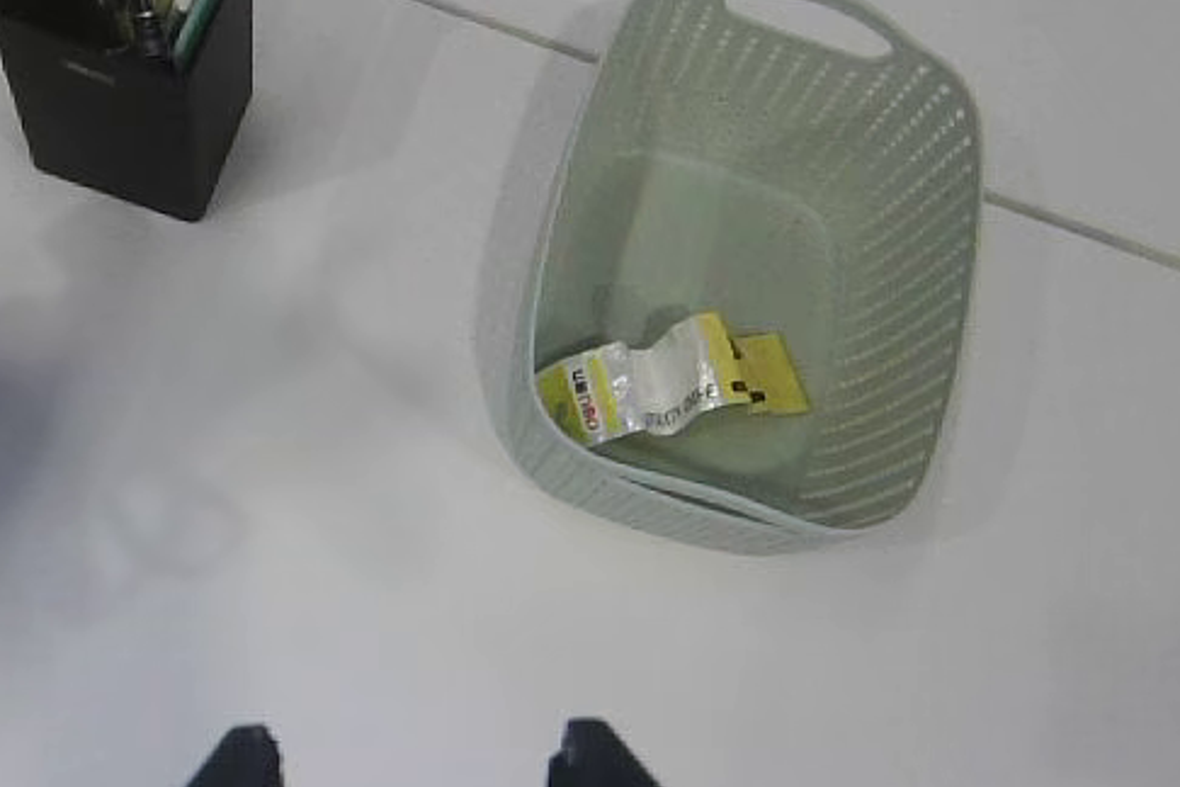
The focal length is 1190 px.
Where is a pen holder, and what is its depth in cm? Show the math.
Position in the image: (117, 122)
Endpoints: (13, 95), (248, 95)
Span in the image = 248 − 13 = 235 px
Actual span ≈ 9.5 cm
Distance from the camera = focal length × actual span ÷ span in the image = 1190 × 9.5 ÷ 235 = 48.1 cm
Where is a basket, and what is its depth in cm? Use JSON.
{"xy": [761, 176], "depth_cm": 53.9}
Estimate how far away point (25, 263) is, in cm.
49.4
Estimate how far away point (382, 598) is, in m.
0.474
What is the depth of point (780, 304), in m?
0.527
